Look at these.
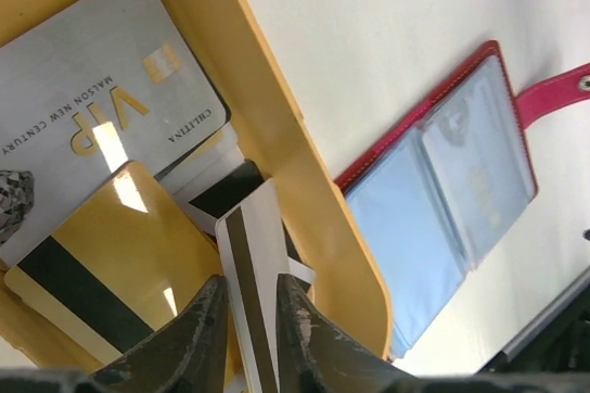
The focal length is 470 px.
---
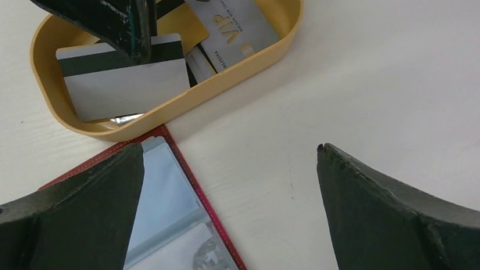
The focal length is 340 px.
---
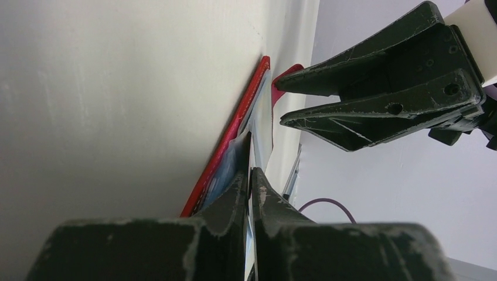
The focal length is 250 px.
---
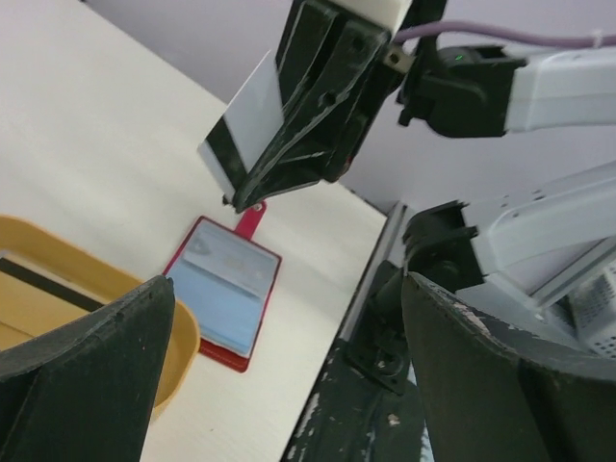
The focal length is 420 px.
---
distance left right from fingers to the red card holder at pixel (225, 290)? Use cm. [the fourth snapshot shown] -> left: 6.1 cm
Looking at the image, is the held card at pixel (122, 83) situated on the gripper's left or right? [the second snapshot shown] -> left
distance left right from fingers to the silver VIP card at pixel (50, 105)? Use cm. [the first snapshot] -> left: 5.7 cm
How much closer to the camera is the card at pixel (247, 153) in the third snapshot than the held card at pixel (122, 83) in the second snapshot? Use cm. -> 9.0 cm
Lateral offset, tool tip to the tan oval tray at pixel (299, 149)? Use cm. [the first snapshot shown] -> right: 1.6 cm
